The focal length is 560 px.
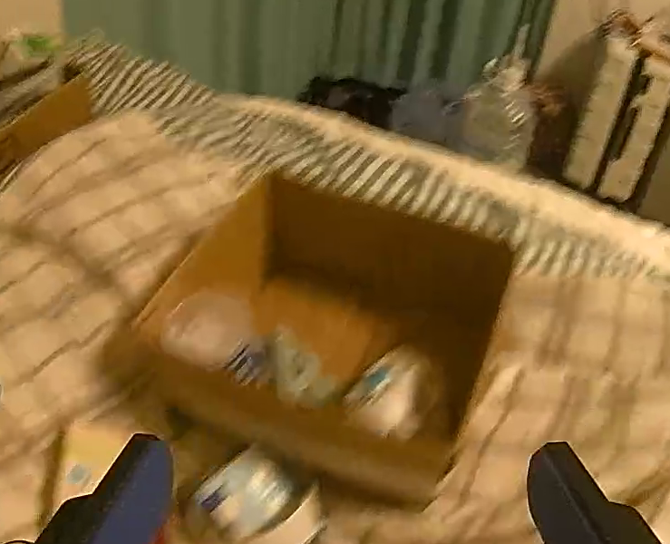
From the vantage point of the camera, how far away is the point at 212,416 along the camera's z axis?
1.210 feet

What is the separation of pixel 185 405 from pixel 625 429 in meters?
0.319

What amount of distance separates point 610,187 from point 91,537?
6.987 feet

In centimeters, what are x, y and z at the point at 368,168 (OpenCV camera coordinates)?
(3.9, -12.1, 64.2)

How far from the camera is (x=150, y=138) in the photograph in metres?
0.576

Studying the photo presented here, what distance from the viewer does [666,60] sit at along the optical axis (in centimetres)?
156.2

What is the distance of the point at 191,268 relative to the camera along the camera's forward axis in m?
0.389

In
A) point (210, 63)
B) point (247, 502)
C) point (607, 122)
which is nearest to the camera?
point (247, 502)

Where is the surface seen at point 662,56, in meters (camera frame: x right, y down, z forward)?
(1.107, -0.749, 1.570)

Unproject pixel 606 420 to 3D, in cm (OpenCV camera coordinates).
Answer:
(20.6, 11.1, 37.9)

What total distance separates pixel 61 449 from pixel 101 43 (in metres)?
0.792

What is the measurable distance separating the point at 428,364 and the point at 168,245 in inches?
9.67

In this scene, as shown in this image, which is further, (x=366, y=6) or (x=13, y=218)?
(x=366, y=6)

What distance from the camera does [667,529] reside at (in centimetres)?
28.6

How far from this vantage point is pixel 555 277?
0.485 metres

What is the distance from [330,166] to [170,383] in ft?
1.162

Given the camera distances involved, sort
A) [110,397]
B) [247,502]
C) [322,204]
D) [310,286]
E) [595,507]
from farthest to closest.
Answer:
[310,286] → [322,204] → [110,397] → [247,502] → [595,507]

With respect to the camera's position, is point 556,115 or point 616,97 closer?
point 616,97

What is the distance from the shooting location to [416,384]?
0.391 m

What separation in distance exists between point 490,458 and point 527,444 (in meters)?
0.031

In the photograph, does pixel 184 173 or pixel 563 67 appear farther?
pixel 563 67

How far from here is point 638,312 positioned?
0.443 m

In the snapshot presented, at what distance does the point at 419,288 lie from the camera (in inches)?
18.66
